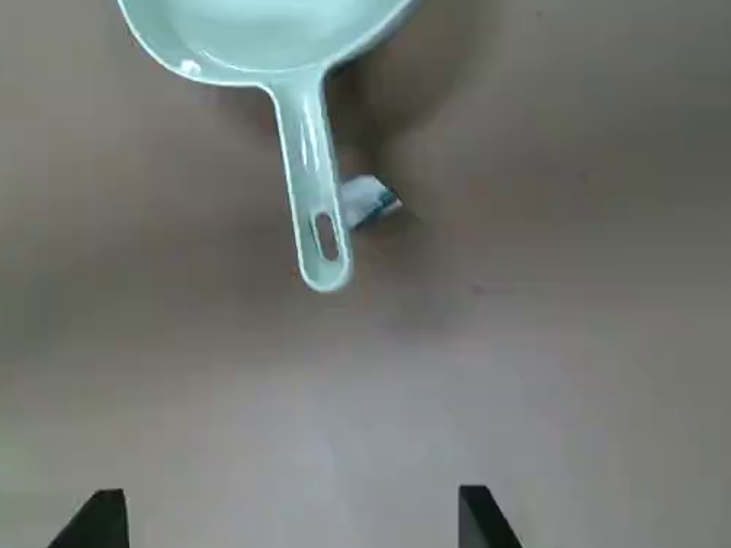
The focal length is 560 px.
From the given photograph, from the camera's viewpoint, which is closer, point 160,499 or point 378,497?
point 378,497

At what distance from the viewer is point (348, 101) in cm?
38.7

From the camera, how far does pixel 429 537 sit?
0.44 metres

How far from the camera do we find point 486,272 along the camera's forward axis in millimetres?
394

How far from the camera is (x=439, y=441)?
0.42 metres

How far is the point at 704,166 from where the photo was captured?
1.169 ft

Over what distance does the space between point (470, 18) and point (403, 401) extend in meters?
0.27

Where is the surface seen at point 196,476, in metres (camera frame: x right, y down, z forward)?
(-0.146, 0.175, 0.471)

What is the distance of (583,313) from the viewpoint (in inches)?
15.23

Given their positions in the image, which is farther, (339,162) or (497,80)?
(339,162)

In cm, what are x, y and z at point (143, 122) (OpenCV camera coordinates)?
(-16.8, -11.4, 41.7)

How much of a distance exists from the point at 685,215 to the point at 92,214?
1.396 feet

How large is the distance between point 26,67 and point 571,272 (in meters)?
0.43

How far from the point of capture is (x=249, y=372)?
442 millimetres

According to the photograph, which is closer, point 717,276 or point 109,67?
point 717,276

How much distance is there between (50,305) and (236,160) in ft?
0.70

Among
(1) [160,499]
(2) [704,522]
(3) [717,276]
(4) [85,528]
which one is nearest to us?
(4) [85,528]

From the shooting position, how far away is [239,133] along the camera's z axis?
1.332ft

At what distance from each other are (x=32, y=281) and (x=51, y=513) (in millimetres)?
231

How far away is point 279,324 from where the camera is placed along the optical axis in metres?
0.43

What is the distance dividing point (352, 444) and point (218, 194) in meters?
0.22

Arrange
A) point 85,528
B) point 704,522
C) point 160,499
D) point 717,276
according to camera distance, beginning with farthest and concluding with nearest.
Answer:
point 160,499
point 704,522
point 717,276
point 85,528

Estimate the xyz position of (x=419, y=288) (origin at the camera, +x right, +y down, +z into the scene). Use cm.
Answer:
(3.8, 1.1, 40.5)
